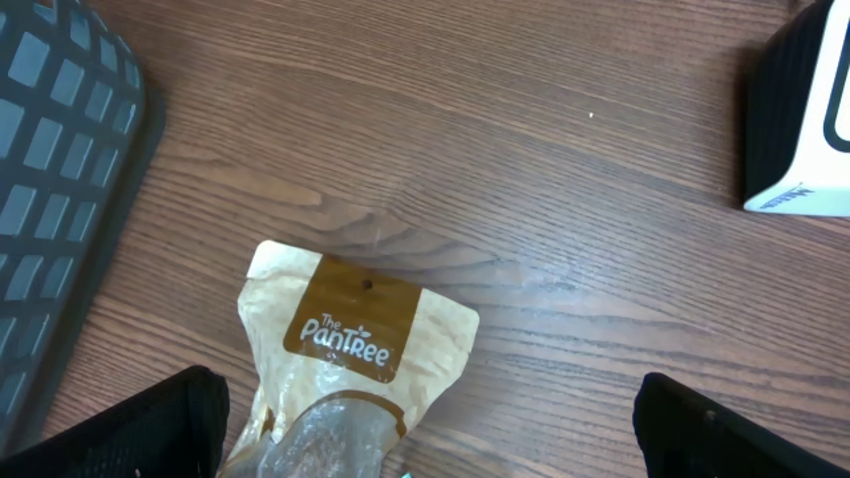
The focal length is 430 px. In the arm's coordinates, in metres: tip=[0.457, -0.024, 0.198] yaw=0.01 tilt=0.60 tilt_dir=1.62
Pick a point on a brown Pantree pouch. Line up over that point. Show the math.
Brown Pantree pouch: pixel (352, 352)
Where the gripper would land: (432, 335)
Offset right in the picture ~ -0.045 m
Offset up in the picture ~ -0.009 m
Picture right, in the arm's axes = (cos(yaw), sin(yaw)) = (cos(0.01), sin(0.01)) = (1.000, 0.010)
Picture up, in the arm's axes = (-sin(yaw), cos(yaw)) = (-0.010, 1.000)
Move = offset right * picture right + offset up * picture up = -0.045 * (1.000, 0.010) + (-0.009) * (-0.010, 1.000) = (-0.045, -0.009) m
Target = tip + move = (0.457, -0.024) + (-0.045, -0.009) = (0.412, -0.033) m
Length of the move = sqrt((-0.045)**2 + (-0.009)**2) = 0.046 m
Lined up before moving (within 0.02 m)? 0.046 >= 0.02, so no
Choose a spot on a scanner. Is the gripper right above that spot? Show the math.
Scanner: pixel (804, 118)
Where the gripper would land: (432, 335)
Offset right in the picture ~ 0.205 m
Offset up in the picture ~ 0.121 m
Picture right, in the arm's axes = (cos(yaw), sin(yaw)) = (cos(0.01), sin(0.01)) = (1.000, 0.010)
Picture up, in the arm's axes = (-sin(yaw), cos(yaw)) = (-0.010, 1.000)
Move = offset right * picture right + offset up * picture up = 0.205 * (1.000, 0.010) + 0.121 * (-0.010, 1.000) = (0.204, 0.123) m
Target = tip + move = (0.457, -0.024) + (0.204, 0.123) = (0.661, 0.099) m
Length of the move = sqrt(0.204**2 + 0.123**2) = 0.238 m
Lined up (within 0.02 m)? 0.238 >= 0.02, so no
